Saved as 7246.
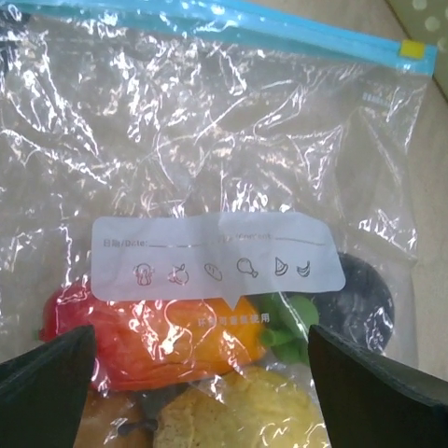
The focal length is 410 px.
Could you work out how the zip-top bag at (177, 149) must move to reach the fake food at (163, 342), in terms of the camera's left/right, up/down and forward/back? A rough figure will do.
Left by 0cm, down by 9cm and back by 5cm.
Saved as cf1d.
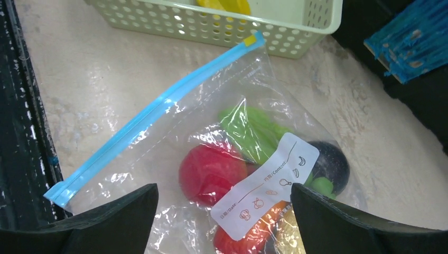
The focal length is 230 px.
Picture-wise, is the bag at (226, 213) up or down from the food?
Down.
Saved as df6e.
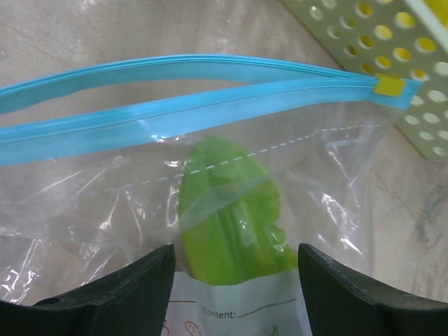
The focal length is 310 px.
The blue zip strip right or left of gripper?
Left.
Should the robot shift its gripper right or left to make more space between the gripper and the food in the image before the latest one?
Right.
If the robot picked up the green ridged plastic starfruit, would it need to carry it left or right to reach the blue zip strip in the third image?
Left.
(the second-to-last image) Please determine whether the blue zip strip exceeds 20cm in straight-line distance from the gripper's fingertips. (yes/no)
No.
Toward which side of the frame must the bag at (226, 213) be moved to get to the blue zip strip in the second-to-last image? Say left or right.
Left.
